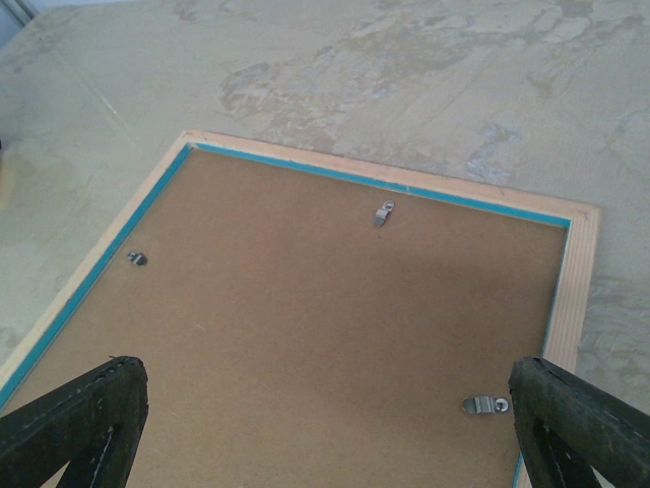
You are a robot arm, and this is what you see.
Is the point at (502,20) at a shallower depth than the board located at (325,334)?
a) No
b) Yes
a
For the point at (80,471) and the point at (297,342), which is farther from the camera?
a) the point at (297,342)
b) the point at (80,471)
a
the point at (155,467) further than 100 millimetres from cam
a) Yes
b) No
a
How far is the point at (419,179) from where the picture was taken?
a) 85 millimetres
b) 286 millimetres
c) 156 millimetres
b
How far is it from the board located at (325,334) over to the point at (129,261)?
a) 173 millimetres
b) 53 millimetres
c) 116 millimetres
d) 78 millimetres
a
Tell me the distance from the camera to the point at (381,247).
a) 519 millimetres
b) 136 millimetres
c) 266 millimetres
c
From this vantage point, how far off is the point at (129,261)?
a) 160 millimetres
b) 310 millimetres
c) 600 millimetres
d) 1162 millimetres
b
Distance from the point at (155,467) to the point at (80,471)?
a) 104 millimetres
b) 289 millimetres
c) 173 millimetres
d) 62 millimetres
c
